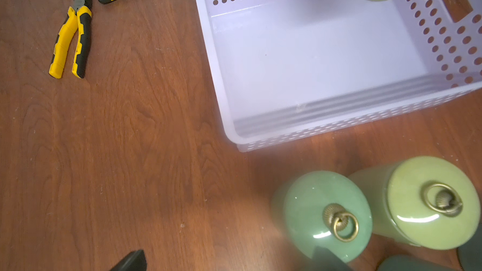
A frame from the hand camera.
- How deep is the green canister at 421,196 relative to the fingertips, in the gripper's pointing direction?
- 6.3 centimeters
- Does aligning the hand with the basket at 323,61 involve moving right? (Y/N)
- Y
- Is the green canister at 421,196 left or right of the robot hand?
- Right
- how far ahead along the gripper direction is the basket at 323,61
- 25.8 centimeters
- Vertical misalignment, gripper frame, to the basket at 323,61: how much and which way?
- 7.9 centimeters up
